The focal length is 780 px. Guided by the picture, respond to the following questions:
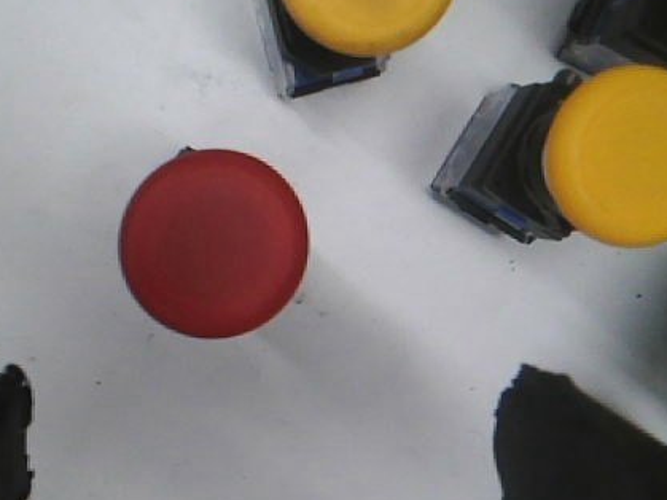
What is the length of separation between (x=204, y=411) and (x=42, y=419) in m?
0.047

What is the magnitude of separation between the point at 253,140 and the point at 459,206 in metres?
0.063

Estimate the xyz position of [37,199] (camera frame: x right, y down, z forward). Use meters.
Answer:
(-0.084, -0.014, 0.217)

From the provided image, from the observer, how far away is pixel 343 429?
9.43 inches

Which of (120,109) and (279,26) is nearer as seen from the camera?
(279,26)

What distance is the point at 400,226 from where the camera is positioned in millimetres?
239

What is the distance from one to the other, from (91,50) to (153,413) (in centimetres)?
10.7

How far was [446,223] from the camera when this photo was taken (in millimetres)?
241

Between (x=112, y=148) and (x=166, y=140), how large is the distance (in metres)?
0.016

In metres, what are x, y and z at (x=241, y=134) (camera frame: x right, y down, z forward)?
(-0.027, -0.034, 0.227)

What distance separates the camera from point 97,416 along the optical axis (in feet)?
0.737

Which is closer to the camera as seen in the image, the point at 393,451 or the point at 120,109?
the point at 120,109

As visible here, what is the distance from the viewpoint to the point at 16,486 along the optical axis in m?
0.114

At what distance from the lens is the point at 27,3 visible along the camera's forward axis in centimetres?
21.3

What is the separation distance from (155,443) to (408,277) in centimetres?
9.1

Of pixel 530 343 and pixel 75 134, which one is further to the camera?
pixel 530 343

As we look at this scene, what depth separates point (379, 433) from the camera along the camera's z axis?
0.794 ft

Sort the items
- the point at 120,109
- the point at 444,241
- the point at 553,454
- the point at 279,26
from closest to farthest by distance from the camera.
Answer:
the point at 553,454, the point at 279,26, the point at 120,109, the point at 444,241

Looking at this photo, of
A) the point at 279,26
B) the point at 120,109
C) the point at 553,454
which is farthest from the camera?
the point at 120,109

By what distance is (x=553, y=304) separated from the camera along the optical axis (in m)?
0.250

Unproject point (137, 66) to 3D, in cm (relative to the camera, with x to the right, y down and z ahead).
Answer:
(-5.6, -5.3, 22.0)

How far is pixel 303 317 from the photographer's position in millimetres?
235

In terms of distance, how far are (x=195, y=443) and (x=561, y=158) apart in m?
0.133
